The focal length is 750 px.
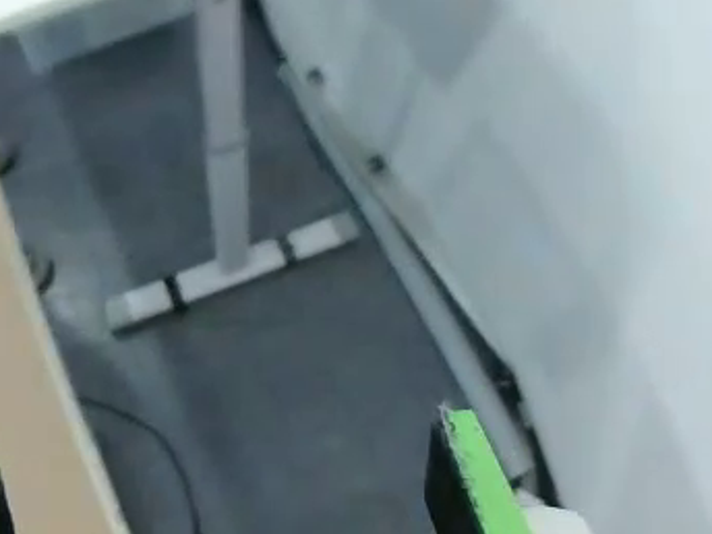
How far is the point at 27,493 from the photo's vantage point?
375mm

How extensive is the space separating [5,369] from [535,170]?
835 millimetres

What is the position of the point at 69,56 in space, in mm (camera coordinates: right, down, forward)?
(-662, -499, 1621)

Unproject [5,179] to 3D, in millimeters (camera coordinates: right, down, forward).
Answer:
(-738, -190, 1459)

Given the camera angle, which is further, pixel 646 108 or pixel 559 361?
pixel 559 361

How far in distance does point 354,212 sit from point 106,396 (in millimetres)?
609

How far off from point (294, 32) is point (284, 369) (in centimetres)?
76.3

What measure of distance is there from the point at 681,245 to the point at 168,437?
89.7cm

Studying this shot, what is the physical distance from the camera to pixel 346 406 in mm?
1340

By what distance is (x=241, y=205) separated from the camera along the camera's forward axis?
3.940ft

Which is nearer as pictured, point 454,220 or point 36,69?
point 454,220

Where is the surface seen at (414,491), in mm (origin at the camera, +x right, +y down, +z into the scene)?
(111, 395, 1287)

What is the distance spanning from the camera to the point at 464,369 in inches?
54.60

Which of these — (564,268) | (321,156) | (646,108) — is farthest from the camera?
(321,156)

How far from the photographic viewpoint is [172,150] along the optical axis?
1.536m

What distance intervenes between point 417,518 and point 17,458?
0.992 metres

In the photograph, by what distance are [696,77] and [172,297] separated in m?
0.997

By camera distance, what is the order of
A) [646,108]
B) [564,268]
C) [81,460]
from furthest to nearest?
[564,268] → [646,108] → [81,460]

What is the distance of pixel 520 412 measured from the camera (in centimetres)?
135.5

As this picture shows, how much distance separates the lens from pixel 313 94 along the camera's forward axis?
5.250 feet

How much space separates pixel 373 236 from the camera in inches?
58.97

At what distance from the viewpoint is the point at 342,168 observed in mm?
1540
